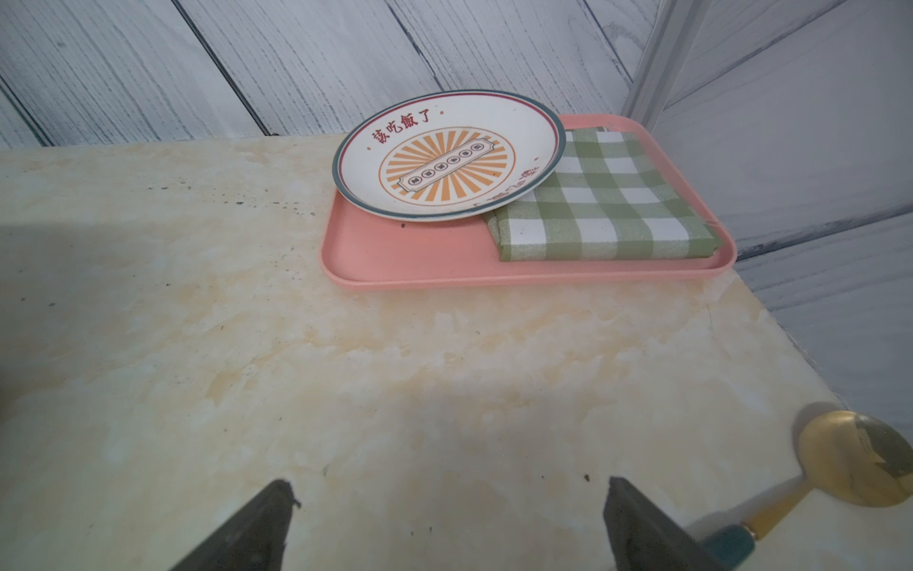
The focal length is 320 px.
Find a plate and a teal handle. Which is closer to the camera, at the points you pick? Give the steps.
Plate: at (451, 153), depth: about 29.0 cm
Teal handle: at (730, 544), depth: about 14.1 cm
Depths: 14.1 < 29.0
Answer: teal handle
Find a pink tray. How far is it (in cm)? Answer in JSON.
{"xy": [375, 254], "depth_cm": 23.8}
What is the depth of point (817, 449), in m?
0.166
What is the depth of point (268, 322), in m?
0.209
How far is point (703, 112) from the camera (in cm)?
30.6
